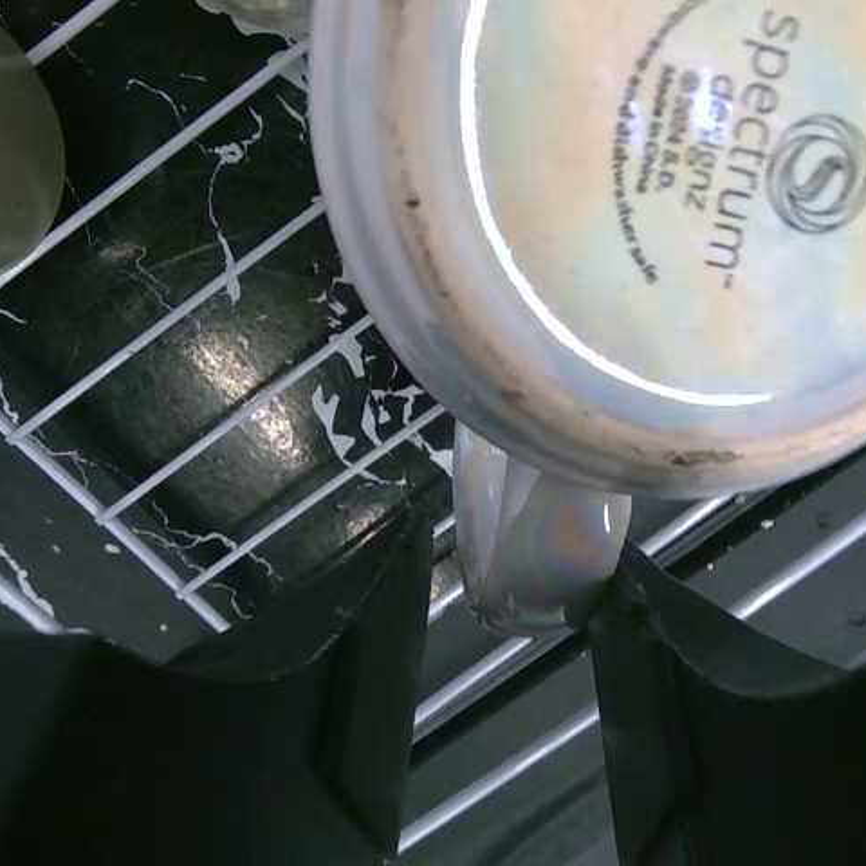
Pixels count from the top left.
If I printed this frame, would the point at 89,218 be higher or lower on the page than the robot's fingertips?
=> Higher
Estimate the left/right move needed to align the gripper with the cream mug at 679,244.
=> Right 0.019m
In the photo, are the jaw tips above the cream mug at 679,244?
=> No
